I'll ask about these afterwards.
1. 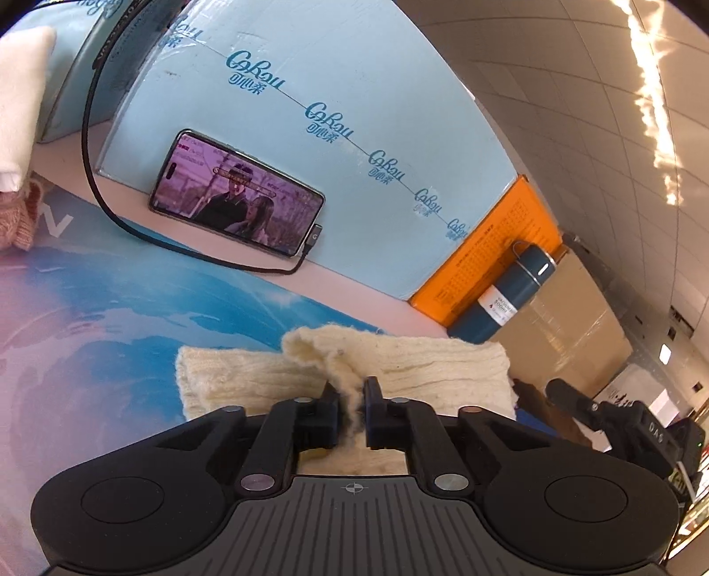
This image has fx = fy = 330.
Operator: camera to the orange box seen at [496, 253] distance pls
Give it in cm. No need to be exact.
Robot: About 54 centimetres.
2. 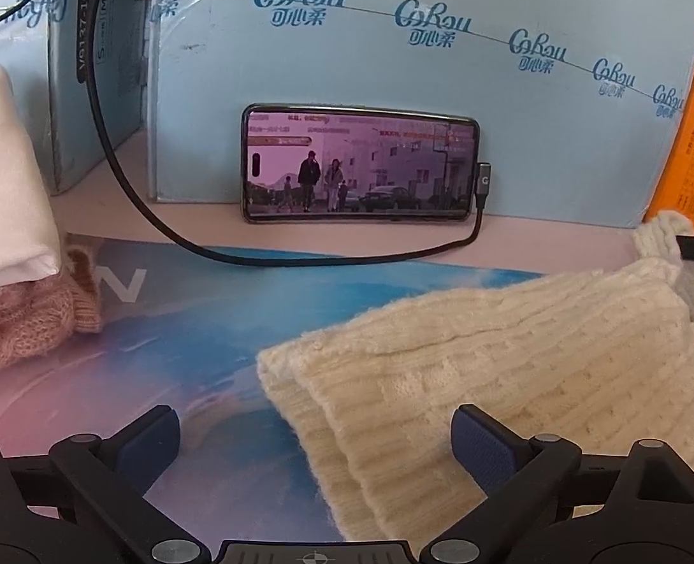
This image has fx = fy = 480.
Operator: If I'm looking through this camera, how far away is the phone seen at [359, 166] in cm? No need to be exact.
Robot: I'd say 30 centimetres.
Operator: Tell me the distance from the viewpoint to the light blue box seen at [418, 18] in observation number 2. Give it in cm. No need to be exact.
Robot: Estimated at 27 centimetres.
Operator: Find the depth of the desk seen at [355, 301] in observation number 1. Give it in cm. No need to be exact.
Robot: About 39 centimetres from the camera.
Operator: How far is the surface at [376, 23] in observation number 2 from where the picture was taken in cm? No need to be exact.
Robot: Roughly 27 centimetres.
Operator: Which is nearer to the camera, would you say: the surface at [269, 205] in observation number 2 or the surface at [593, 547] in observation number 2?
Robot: The surface at [593, 547] in observation number 2 is closer to the camera.
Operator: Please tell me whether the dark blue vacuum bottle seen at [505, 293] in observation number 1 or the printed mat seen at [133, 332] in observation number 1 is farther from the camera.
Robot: The dark blue vacuum bottle.
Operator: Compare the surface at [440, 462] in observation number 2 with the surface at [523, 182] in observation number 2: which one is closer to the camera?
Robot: The surface at [440, 462] in observation number 2 is nearer.
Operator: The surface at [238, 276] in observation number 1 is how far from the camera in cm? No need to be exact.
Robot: I'd estimate 26 centimetres.
